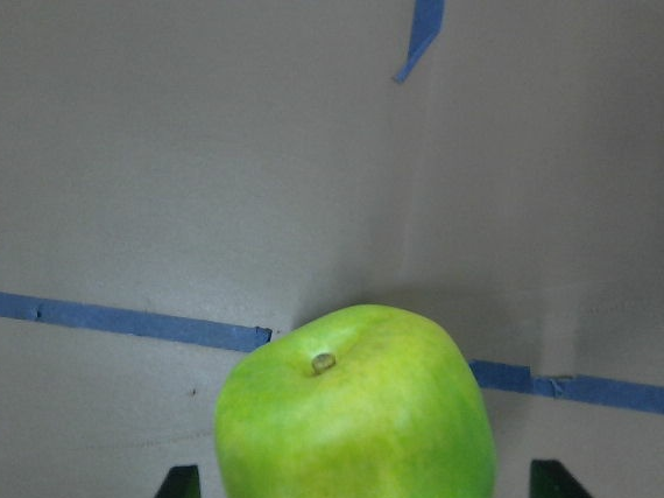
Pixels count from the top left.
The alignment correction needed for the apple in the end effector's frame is 0.003 m to the left and 0.022 m up.
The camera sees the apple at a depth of 0.126 m.
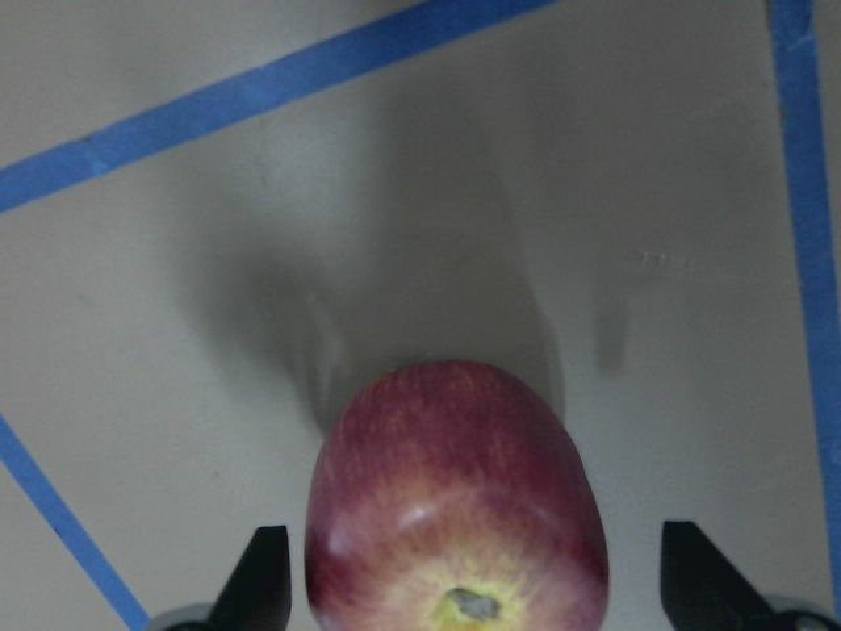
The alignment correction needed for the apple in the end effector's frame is 0.006 m to the left and 0.021 m up.
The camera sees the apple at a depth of 0.122 m.
